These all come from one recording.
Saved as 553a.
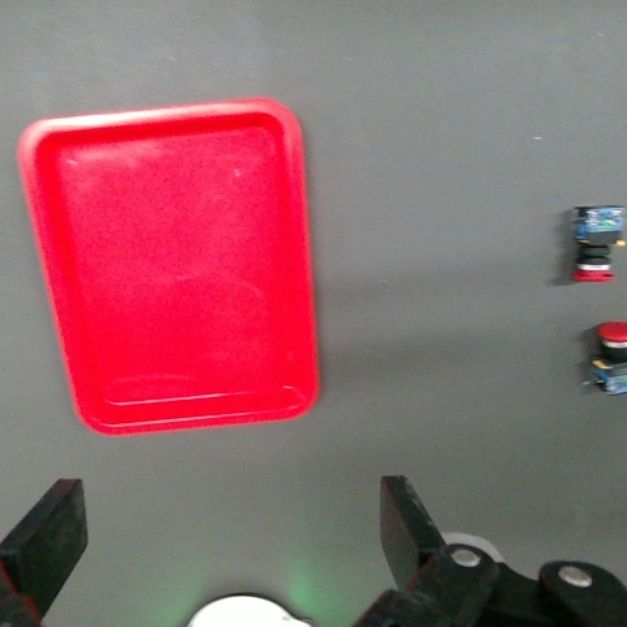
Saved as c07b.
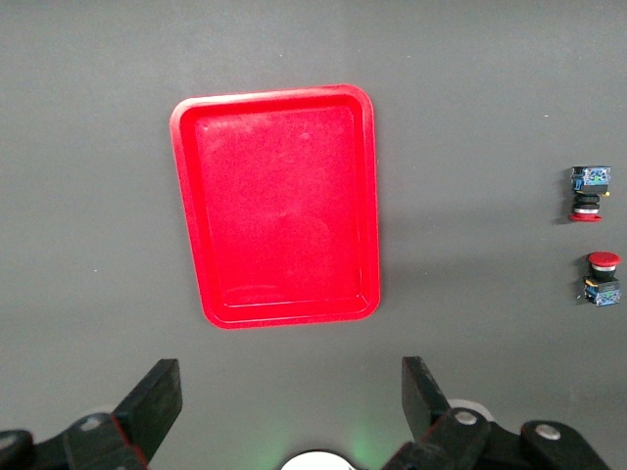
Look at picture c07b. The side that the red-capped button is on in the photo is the right.
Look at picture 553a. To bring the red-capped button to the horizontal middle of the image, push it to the left.
